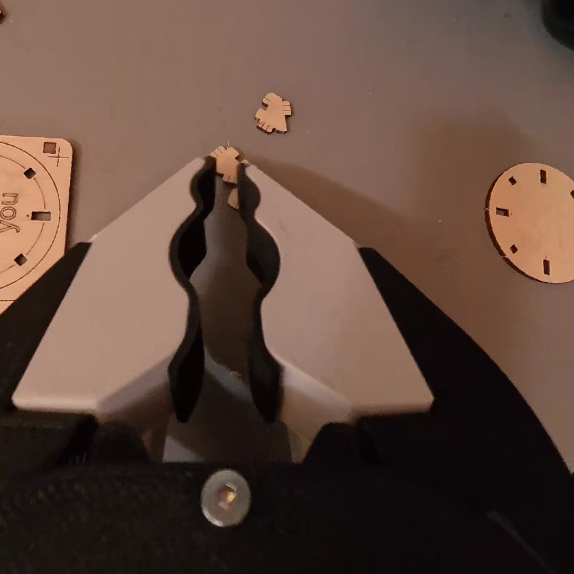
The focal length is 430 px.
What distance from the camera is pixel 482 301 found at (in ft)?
0.622

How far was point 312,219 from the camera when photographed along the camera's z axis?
0.105 meters

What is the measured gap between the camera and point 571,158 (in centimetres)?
20.9

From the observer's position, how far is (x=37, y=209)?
0.446 feet

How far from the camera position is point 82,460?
0.063 m

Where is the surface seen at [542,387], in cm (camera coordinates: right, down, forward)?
(9.8, 3.4, 19.5)

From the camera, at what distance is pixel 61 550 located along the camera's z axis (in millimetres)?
49

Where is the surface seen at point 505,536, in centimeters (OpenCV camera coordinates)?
(2.3, 2.6, 5.7)

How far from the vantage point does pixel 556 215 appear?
200mm

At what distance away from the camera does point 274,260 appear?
9.8 centimetres

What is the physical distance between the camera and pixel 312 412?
0.075 metres
